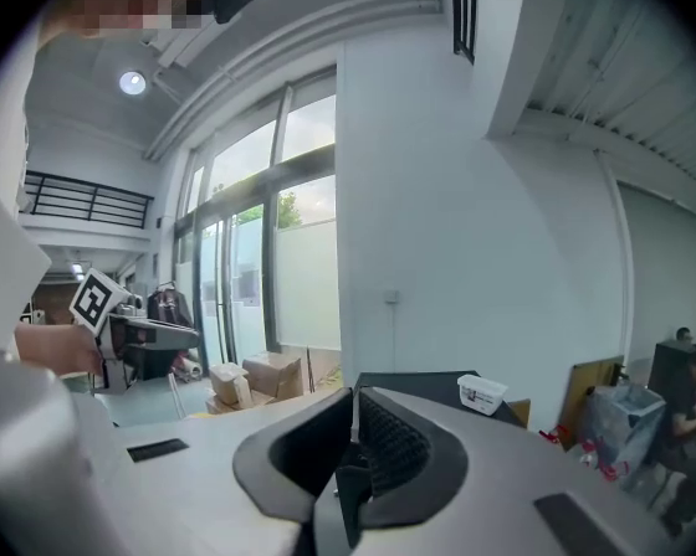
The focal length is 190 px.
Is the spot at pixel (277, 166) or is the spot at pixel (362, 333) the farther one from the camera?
the spot at pixel (277, 166)
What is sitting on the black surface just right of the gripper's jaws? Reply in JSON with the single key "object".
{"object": "white plastic container"}
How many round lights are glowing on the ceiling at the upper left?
There is one round light glowing there.
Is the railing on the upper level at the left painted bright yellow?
No, the railing on the upper level is black.
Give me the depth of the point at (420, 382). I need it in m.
0.74 meters
